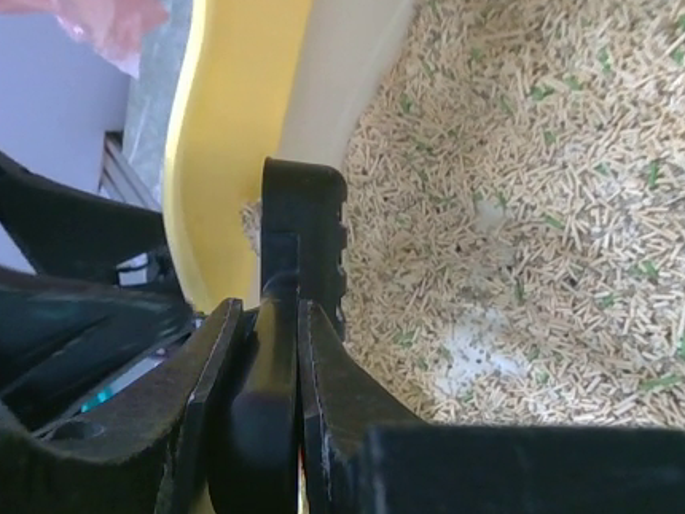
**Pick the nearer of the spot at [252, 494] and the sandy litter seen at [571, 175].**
Should be the spot at [252, 494].

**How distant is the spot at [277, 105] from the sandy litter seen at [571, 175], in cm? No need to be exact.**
Estimated: 13 cm.

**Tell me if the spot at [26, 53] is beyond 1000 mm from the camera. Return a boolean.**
false

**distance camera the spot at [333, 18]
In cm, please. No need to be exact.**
Close to 29 cm.

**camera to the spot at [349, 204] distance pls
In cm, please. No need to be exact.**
About 35 cm.

